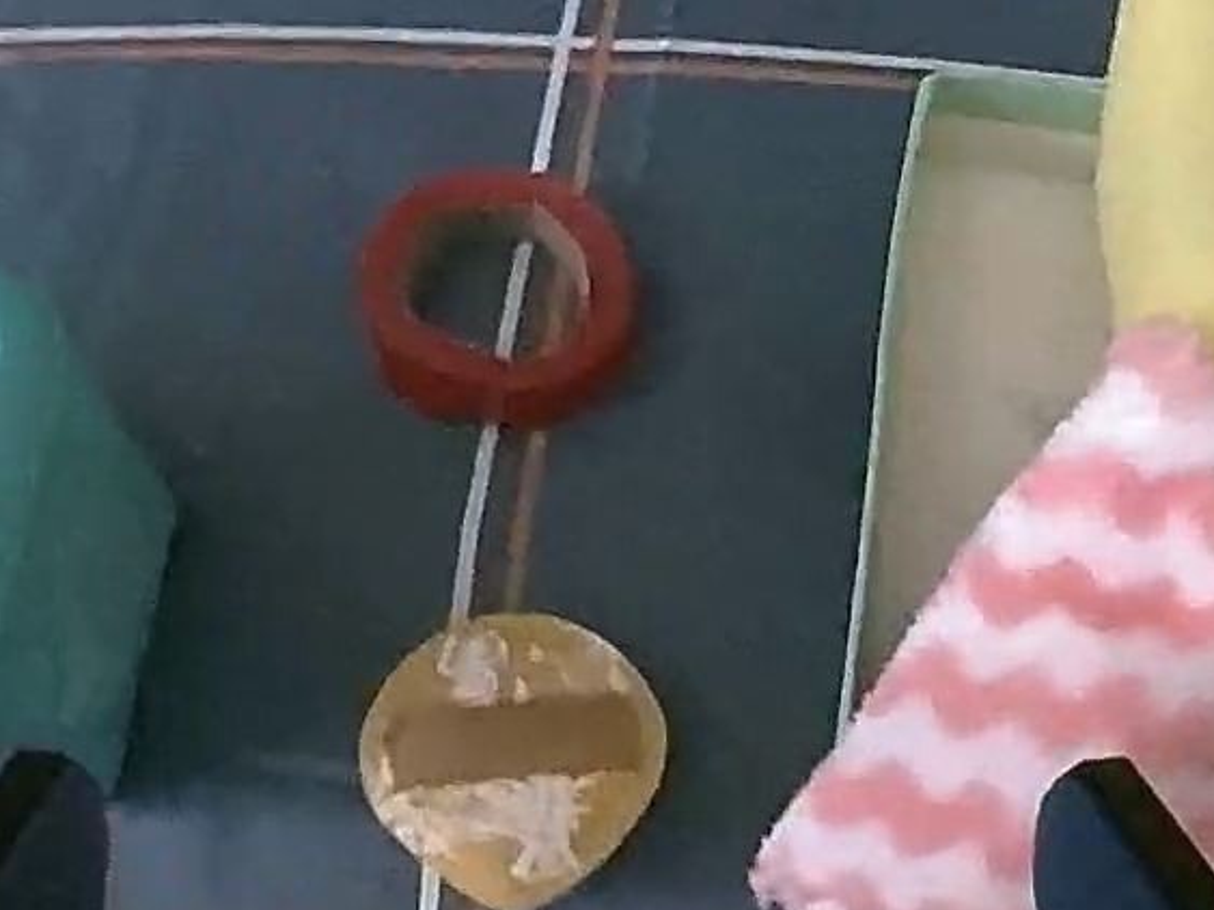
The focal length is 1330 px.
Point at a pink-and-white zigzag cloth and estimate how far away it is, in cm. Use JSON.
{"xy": [1159, 650], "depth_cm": 15.9}
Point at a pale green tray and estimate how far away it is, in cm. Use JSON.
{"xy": [969, 104], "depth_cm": 26.4}
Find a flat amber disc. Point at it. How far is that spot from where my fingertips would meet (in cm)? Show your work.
Where the fingertips would meet: at (568, 765), depth ~ 12.9 cm
Flat amber disc: at (512, 738), depth ~ 22.1 cm
Forward = object depth - fingertip depth = 22.1 - 12.9 = 9.2 cm
Right of the fingertips ~ -0.9 cm
Down from the fingertips ~ 2.1 cm
Distance = sqrt(forward**2 + right**2 + down**2) = sqrt(9.2**2 + (-0.9)**2 + 2.1**2) = 9.5 cm
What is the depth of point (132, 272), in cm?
29.1
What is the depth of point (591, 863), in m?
0.212
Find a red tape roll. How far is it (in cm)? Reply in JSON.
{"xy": [501, 294], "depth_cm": 28.1}
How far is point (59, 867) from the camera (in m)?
0.099
